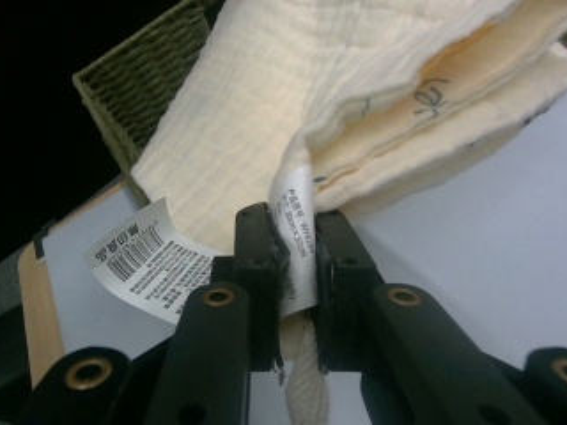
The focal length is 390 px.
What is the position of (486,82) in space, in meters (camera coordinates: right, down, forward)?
(0.050, -0.033, 0.100)

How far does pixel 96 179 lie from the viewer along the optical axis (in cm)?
111.9

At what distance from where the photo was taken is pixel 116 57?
373 millimetres

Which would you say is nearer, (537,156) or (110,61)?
(537,156)

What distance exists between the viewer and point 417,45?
0.105 m

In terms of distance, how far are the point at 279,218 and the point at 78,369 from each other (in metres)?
0.053

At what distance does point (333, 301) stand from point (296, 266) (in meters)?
0.014

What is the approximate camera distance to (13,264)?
130.1 cm

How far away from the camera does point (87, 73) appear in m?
0.364

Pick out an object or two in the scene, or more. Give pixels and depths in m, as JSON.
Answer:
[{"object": "white care label", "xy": [302, 232], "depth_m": 0.091}, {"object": "barcode", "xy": [135, 255], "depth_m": 0.126}]

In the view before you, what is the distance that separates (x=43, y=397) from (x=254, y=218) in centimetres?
6.1

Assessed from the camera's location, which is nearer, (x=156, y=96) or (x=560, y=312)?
(x=560, y=312)

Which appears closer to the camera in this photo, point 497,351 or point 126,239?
point 126,239

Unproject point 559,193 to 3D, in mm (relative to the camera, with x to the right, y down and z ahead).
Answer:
(192, -13, 284)

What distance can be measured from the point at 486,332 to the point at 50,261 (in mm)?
402

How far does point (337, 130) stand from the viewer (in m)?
0.103

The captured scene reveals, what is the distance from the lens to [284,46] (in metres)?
0.140

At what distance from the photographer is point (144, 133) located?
44.0cm
